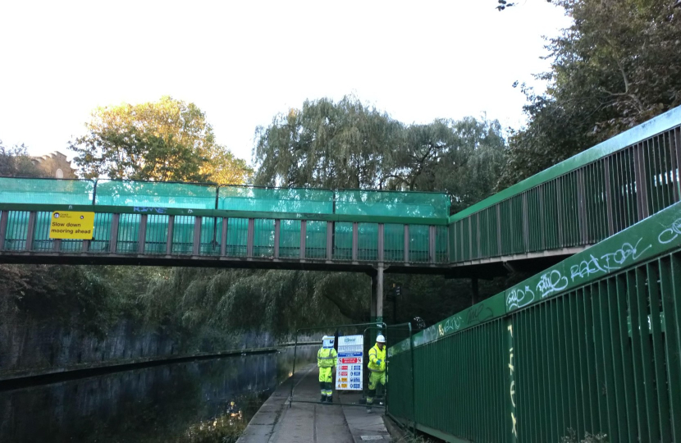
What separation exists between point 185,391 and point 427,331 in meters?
17.4

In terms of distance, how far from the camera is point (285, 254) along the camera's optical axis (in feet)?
58.2

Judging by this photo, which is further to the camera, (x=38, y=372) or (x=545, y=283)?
(x=38, y=372)

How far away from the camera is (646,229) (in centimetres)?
301

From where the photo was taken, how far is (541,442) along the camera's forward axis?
4473 millimetres

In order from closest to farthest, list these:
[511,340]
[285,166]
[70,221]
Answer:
[511,340]
[70,221]
[285,166]

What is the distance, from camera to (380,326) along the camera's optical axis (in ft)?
39.7

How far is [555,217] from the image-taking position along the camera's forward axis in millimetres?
11320

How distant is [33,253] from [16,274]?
6407mm

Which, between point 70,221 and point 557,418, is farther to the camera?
point 70,221

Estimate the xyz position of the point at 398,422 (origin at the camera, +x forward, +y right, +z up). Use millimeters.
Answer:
(10055, 1114, -3878)

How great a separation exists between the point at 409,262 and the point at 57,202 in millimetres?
12125

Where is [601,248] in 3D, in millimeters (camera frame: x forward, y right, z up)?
(3520, 1756, -185)

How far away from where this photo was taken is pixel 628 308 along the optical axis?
10.6 feet

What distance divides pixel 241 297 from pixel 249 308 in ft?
2.00

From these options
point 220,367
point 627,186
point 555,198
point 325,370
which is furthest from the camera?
point 220,367

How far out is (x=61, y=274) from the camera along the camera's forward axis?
1040 inches

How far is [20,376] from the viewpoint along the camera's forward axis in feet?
74.2

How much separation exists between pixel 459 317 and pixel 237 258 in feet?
38.1

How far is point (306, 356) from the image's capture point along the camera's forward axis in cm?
4294

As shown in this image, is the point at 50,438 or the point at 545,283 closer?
the point at 545,283

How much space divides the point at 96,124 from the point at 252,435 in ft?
112

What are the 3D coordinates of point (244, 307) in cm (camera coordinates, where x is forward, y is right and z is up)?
(2059, -380, -338)
